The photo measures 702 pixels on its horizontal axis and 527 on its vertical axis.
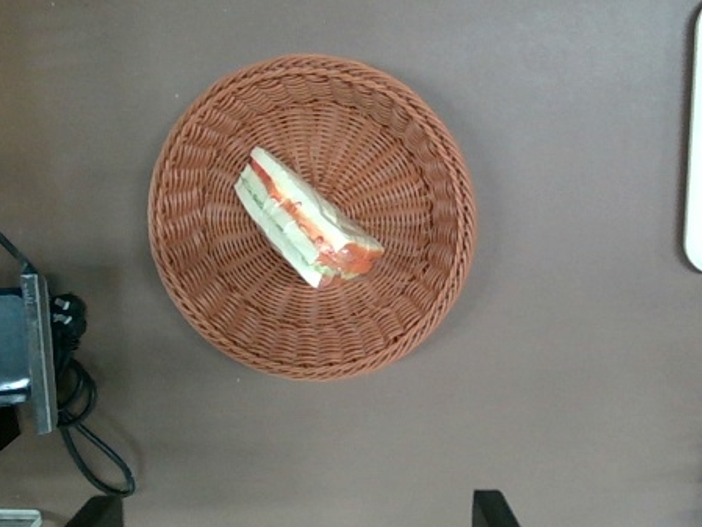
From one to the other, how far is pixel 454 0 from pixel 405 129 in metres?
0.127

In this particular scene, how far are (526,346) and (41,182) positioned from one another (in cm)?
51.0

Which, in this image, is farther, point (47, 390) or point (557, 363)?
point (557, 363)

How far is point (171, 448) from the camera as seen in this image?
665 millimetres

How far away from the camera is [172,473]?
671mm

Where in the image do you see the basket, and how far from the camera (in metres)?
[202,288], 0.584 metres

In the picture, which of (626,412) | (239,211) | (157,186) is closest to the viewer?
(157,186)

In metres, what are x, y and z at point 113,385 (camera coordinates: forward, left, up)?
(0.652, 0.249, -0.128)

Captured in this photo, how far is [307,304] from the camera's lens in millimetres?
605

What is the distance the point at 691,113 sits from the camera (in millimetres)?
551

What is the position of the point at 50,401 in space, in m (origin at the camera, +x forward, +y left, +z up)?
(0.566, 0.272, -0.125)

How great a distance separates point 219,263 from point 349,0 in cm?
27.6

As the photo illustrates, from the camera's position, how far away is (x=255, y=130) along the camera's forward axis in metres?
0.570

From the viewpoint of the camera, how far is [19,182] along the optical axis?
60.9 cm

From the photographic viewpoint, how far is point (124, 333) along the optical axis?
25.14 inches

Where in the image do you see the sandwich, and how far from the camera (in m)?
[307, 221], 0.493 m

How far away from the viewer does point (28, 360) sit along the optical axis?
558 mm

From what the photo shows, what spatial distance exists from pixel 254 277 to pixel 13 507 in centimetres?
39.1

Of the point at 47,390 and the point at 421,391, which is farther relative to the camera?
the point at 421,391
